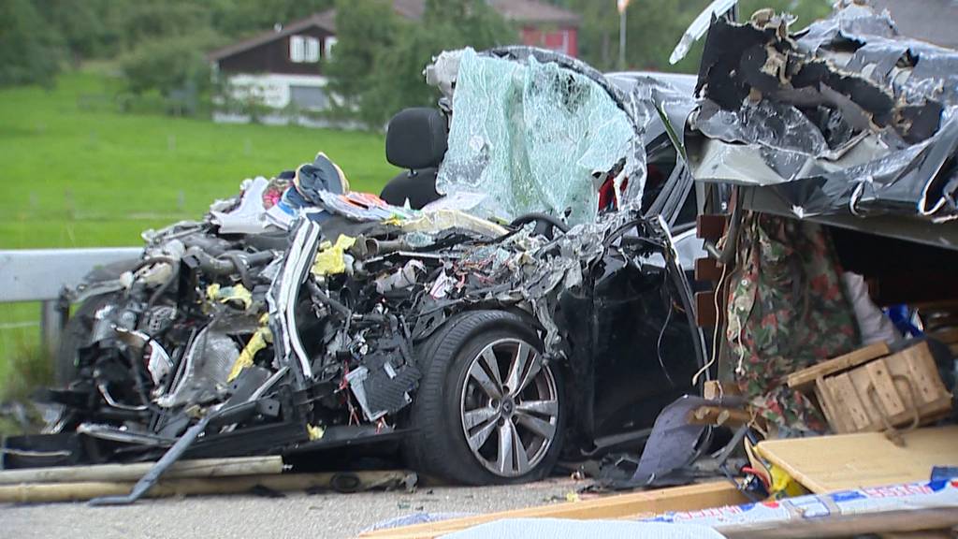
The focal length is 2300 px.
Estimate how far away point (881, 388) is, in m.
9.969
